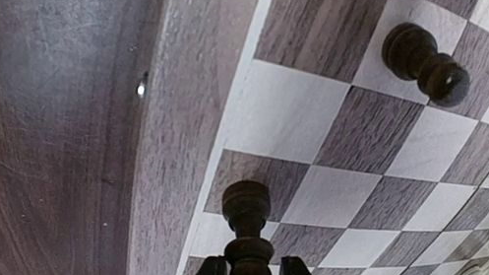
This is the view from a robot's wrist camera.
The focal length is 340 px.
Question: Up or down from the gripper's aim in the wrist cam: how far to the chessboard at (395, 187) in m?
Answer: Looks like 0.007m up.

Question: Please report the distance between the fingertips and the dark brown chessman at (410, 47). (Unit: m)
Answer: About 0.079m straight-line.

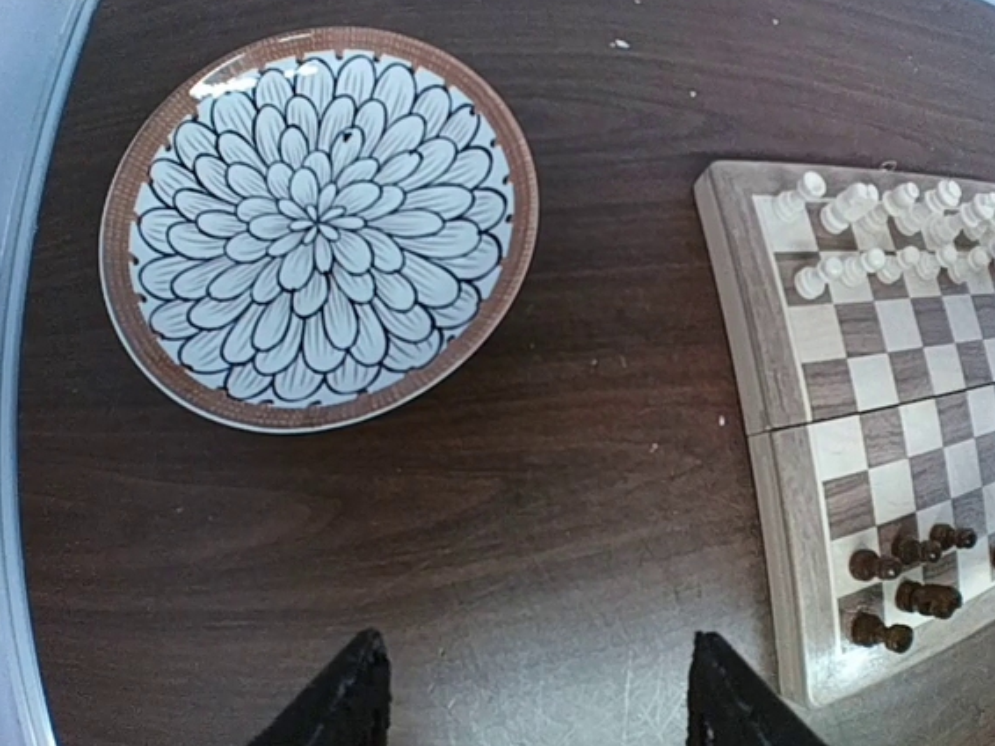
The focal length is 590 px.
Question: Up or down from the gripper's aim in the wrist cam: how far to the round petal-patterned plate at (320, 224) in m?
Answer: Looks like 0.034m up.

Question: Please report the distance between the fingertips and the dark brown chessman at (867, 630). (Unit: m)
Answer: About 0.231m straight-line.

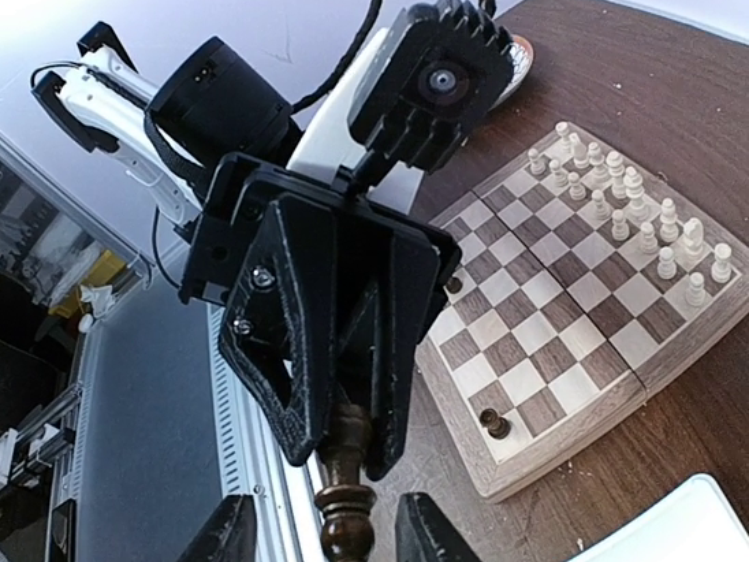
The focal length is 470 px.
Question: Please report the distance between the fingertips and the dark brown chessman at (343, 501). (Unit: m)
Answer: About 0.006m straight-line.

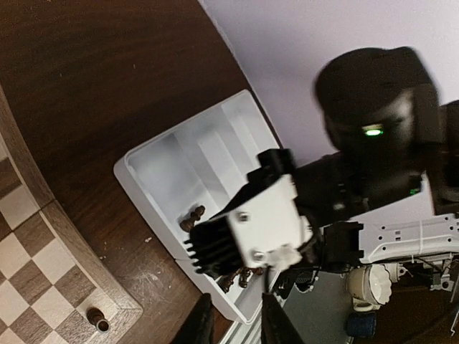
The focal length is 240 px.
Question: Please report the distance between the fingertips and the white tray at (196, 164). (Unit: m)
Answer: About 0.248m straight-line.

